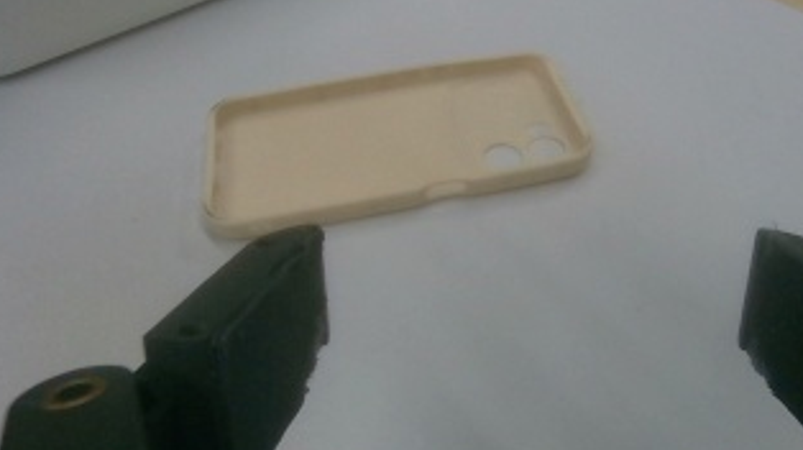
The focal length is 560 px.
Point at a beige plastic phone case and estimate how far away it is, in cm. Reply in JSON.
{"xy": [346, 149], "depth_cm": 25.6}
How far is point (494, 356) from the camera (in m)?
0.20
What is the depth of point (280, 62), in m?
0.30
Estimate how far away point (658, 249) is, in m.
0.22
